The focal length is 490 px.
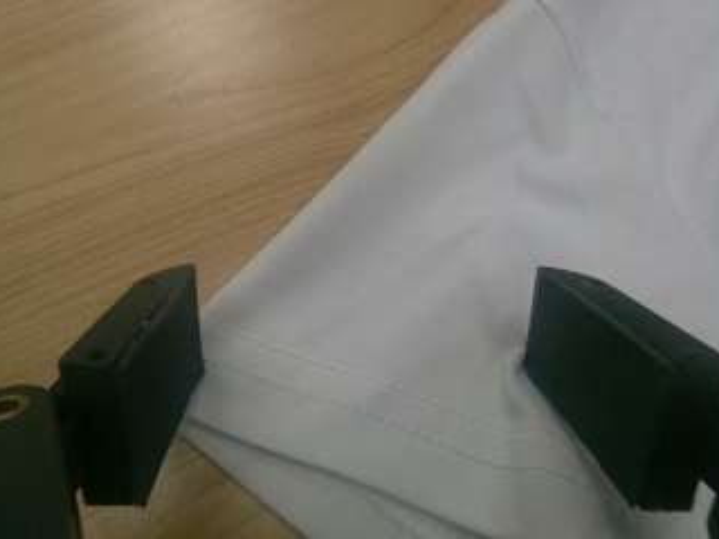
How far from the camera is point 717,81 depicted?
0.486 ft

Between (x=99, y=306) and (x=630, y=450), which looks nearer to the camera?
(x=630, y=450)

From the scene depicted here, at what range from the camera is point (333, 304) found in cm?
10.1

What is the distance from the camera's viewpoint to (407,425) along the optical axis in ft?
0.290

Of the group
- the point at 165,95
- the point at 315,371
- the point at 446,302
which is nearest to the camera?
the point at 315,371

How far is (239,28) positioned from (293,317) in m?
0.101

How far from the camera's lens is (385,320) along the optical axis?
98mm

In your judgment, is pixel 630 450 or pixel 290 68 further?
pixel 290 68

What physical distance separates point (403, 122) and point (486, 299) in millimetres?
55

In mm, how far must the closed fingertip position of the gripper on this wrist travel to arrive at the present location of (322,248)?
16

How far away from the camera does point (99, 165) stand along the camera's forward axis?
125mm

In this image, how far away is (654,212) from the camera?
12.7 centimetres

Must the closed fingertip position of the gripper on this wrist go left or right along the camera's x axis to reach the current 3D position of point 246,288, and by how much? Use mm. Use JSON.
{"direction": "left", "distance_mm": 27}

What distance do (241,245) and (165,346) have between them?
4.8 centimetres

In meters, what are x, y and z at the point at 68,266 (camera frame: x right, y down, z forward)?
(-0.070, -0.001, 0.111)

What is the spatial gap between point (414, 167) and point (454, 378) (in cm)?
5.9

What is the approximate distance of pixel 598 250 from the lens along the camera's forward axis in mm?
121

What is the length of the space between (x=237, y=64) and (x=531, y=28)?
9.1 cm

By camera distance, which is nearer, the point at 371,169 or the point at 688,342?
the point at 688,342

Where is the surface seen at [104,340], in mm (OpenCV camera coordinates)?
(-34, 9, 62)

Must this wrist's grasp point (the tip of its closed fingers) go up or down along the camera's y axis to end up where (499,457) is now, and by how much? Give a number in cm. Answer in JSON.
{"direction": "down", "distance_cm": 2.5}

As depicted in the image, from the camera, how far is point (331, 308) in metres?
0.101

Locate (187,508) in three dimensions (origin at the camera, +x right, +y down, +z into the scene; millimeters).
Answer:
(-33, 46, 91)

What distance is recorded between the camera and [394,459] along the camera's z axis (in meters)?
0.086

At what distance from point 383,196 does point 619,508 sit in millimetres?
80

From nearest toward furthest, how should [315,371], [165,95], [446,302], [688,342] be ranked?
[688,342]
[315,371]
[446,302]
[165,95]

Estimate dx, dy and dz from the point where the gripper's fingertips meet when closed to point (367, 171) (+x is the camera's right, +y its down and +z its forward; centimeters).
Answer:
(0.1, -3.3, 1.4)
